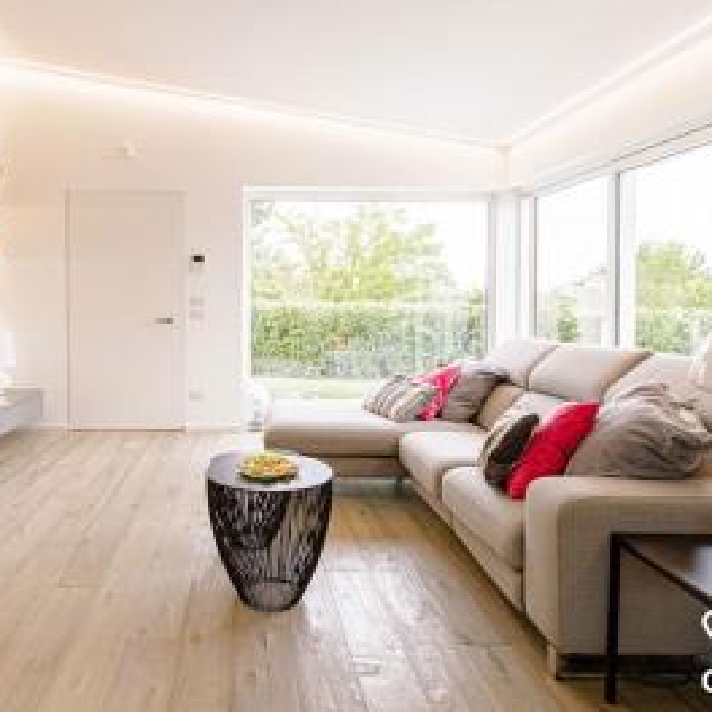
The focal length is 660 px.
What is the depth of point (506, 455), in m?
2.486
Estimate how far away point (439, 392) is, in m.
3.941
